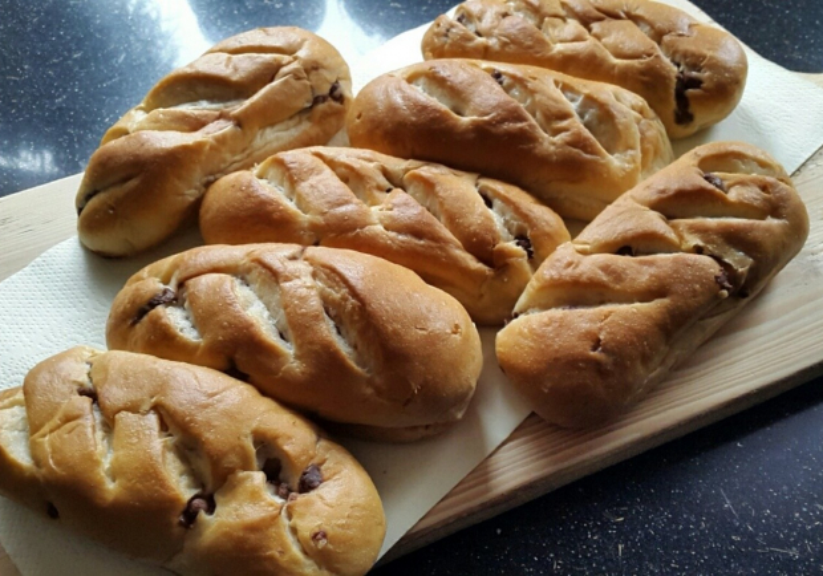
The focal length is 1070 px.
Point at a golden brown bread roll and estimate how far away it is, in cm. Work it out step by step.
Pixel: (311, 332)
Edges: (122, 289), (478, 372)
Apparent size = sqrt((478 - 122)^2 + (372 - 289)^2) = 366 px
Physical size ≈ 13.3 cm
Depth = focal length * physical size / apparent size = 1070 * 13.3 / 366 = 38.9 cm
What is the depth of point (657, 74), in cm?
48.5
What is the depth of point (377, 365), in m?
0.385
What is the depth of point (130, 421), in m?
0.368
